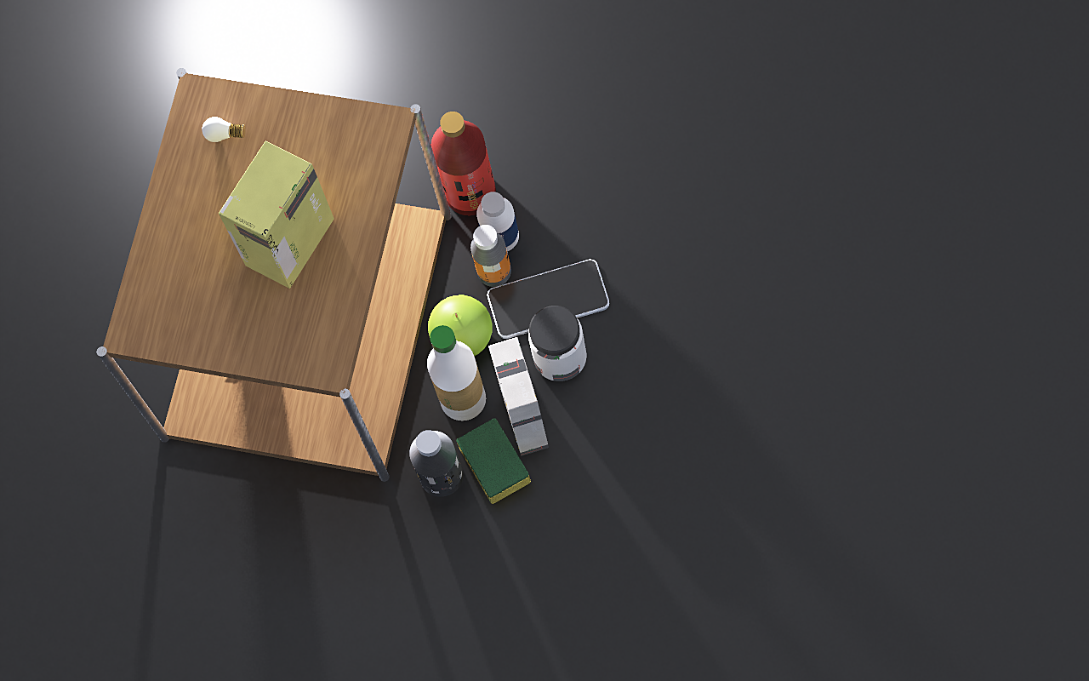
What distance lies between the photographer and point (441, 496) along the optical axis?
3.05 metres

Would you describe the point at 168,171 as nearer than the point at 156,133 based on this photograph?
Yes

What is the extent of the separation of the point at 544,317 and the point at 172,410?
508mm

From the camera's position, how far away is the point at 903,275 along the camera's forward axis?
311.0 centimetres

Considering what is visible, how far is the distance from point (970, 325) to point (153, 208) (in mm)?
1052

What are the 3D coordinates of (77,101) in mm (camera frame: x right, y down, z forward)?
(-645, -330, 3294)

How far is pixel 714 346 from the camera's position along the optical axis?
3097 millimetres

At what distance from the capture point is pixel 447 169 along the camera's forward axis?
3.06 meters

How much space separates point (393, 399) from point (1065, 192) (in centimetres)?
92.3

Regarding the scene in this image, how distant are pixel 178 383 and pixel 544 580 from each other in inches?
21.67

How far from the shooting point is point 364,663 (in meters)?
2.99

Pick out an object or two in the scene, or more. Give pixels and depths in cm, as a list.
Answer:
- box (276, 214): 267.4 cm
- bottle (490, 256): 306.3 cm

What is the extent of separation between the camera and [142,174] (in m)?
3.25

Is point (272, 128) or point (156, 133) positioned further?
point (156, 133)

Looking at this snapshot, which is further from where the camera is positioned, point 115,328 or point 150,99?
point 150,99

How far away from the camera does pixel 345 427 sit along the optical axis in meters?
3.08

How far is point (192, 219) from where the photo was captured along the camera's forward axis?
2.85 metres

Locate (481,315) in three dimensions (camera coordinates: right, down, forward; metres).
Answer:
(-0.081, -0.032, 3.067)
